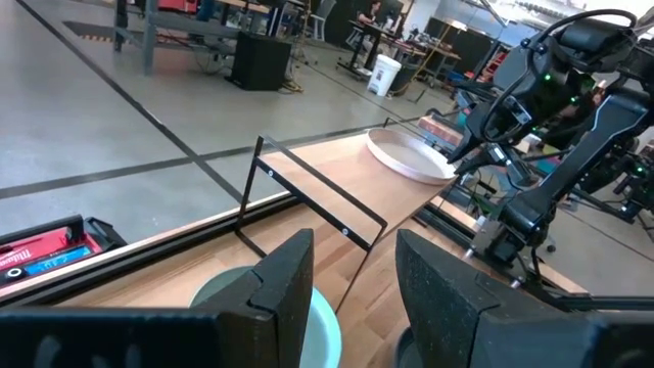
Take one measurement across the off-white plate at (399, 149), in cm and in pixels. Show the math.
Physical span ≈ 18.9 cm
Edges: (367, 135), (452, 178)
Span in pixels = √((452 − 367)² + (178 − 135)²) = 95 px
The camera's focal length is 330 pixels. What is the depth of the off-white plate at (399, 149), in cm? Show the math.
Depth = focal length × physical span ÷ span in pixels = 330 × 18.9 ÷ 95 = 65.7 cm
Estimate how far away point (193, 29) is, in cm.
330.8
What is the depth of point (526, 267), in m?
0.70
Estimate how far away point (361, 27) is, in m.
5.10
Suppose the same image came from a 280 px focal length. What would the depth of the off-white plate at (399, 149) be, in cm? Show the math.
Depth = focal length × physical span ÷ span in pixels = 280 × 18.9 ÷ 95 = 55.7 cm
